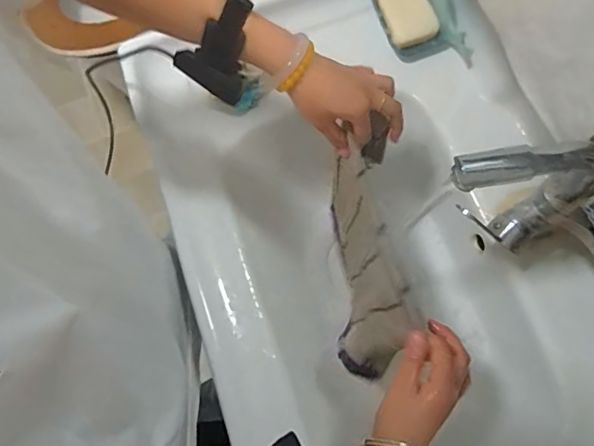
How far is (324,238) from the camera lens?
0.70m

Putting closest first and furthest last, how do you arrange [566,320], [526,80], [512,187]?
[526,80]
[566,320]
[512,187]

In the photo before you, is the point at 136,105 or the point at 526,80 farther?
the point at 136,105

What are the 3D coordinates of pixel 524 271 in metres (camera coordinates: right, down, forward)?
(0.260, 0.056, 0.568)

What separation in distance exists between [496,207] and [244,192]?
32.5 centimetres

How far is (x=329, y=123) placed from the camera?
512mm

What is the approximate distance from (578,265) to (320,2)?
1.553 feet

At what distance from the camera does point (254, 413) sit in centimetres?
56.3

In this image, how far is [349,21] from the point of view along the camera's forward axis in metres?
0.69

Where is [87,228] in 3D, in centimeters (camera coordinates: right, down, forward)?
(-14.3, 0.3, 36.5)

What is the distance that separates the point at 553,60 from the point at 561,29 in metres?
0.03

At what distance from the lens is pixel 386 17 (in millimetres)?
656

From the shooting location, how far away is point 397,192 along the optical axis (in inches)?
26.47

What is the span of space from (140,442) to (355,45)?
0.54 meters

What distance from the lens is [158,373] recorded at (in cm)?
47.3

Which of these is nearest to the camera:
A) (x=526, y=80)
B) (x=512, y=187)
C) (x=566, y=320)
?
(x=526, y=80)

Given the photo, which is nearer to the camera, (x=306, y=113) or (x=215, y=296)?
(x=306, y=113)

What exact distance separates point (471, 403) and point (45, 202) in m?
0.56

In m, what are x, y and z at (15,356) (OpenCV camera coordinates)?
(-0.129, 0.061, 0.248)

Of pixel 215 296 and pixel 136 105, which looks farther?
pixel 136 105

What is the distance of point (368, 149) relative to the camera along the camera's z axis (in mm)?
580

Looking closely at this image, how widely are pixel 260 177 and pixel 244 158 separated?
1.30 inches

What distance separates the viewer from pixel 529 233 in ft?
1.69
